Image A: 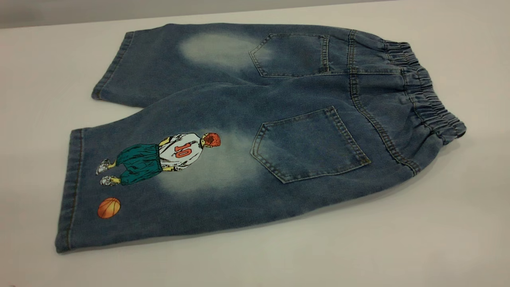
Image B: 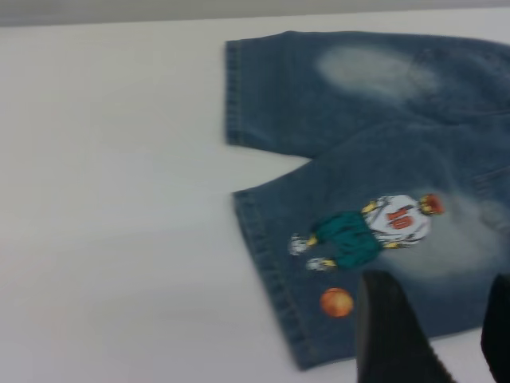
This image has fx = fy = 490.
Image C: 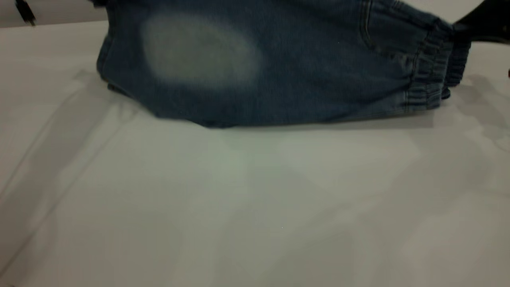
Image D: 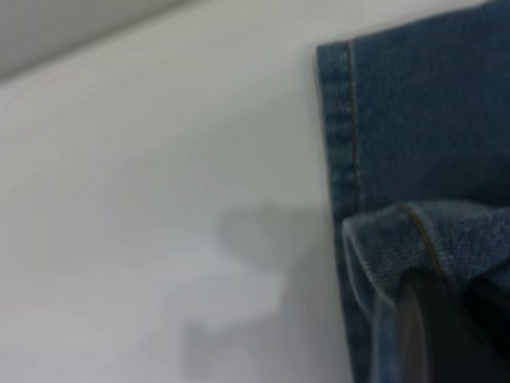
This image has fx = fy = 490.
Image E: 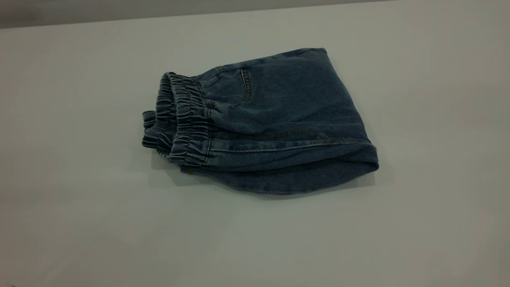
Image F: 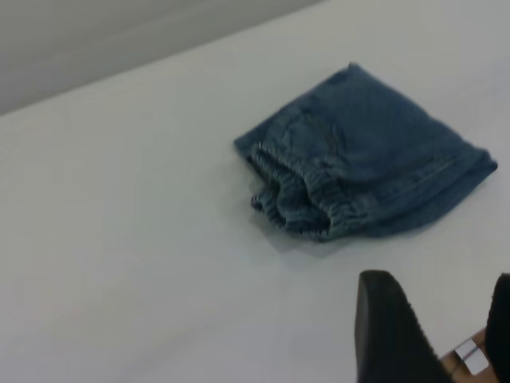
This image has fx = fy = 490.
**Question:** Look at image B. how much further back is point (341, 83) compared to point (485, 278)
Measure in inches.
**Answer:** 6.2

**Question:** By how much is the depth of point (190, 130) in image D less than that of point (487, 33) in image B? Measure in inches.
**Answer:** 18.4

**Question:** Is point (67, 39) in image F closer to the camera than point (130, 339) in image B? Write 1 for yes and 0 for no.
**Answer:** 0

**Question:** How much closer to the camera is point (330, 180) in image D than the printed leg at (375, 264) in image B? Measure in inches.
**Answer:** 9.1

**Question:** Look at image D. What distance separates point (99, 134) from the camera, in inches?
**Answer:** 10.4

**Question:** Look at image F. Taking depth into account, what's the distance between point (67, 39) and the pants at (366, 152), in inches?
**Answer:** 18.0

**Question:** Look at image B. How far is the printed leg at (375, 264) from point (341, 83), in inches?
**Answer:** 10.3

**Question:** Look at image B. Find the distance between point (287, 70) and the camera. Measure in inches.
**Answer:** 25.1

